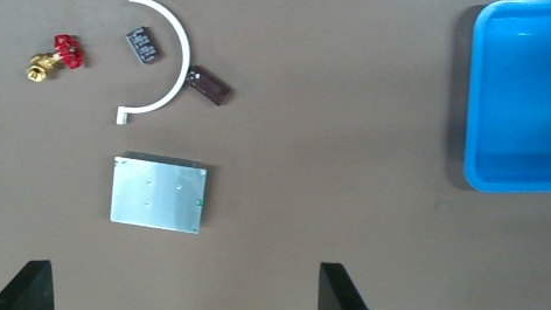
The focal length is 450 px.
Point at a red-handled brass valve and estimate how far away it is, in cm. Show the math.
Position in the image: (68, 53)
Edge pixels: (31, 64), (80, 46)
Size in the image = √((80 - 31)² + (64 - 46)²) = 52 px
True size ≈ 7.3 cm
Distance = focal length × true size / size in the image = 450 × 7.3 / 52 = 63.2 cm
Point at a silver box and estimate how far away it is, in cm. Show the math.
Position in the image: (157, 190)
Edge pixels: (113, 185), (203, 198)
Size in the image = √((203 - 113)² + (198 - 185)²) = 91 px
True size ≈ 13.0 cm
Distance = focal length × true size / size in the image = 450 × 13.0 / 91 = 64.3 cm
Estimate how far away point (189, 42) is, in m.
0.65
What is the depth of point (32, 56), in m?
0.66
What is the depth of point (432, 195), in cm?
66.7
